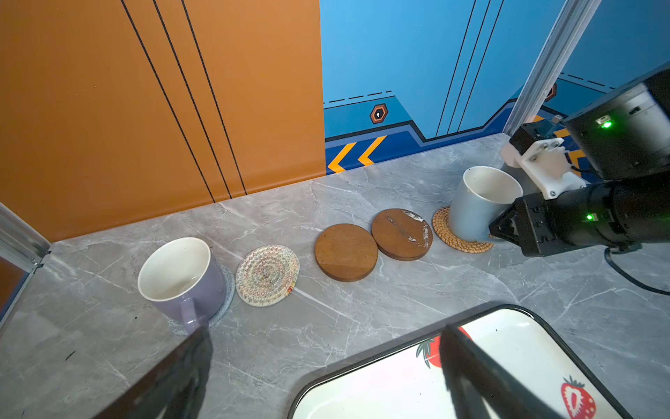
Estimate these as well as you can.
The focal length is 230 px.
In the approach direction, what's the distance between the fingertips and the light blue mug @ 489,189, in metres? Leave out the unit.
0.307

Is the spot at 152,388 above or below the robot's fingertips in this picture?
below

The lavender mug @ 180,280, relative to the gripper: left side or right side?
left

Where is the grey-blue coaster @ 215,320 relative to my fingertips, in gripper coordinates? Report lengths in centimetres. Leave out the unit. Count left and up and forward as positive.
[15.9, -20.4, 17.5]

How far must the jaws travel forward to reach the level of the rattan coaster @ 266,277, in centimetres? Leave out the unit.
23.3

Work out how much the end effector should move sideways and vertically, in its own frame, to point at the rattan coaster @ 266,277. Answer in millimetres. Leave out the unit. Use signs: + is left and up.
[95, -181]

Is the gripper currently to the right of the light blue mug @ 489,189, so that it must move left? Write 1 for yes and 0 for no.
0

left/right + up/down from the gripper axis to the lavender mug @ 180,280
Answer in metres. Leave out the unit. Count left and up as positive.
[0.218, -0.165]

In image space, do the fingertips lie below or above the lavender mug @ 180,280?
below

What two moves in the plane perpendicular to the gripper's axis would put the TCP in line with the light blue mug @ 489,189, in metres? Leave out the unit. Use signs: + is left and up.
[-0.285, -0.070]

